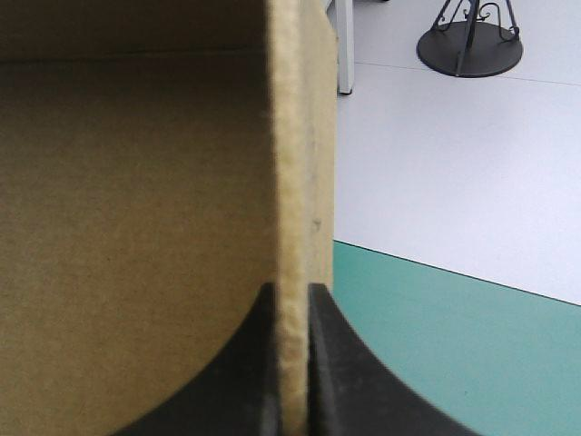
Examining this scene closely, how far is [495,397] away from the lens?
0.454 metres

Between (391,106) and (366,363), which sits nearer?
(366,363)

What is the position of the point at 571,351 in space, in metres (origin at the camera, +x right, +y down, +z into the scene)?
(0.293, 0.161, 0.470)

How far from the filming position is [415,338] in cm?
50.6

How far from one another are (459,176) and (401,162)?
0.755 ft

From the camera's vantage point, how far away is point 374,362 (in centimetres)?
8.2

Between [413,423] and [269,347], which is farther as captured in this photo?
[269,347]

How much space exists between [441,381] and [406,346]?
49mm

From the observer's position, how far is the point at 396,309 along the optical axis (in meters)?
0.530

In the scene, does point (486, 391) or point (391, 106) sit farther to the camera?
point (391, 106)

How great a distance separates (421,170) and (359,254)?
1.302 meters

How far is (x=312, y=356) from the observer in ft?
0.283

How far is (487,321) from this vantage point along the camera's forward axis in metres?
0.506

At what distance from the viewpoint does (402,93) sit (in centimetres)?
214.3

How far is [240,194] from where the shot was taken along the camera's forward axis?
0.701 feet

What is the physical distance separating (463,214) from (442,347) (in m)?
1.238

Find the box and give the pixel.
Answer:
[137,227]

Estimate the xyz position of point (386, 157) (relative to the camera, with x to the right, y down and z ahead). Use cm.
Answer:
(40.5, -16.4, 187.7)
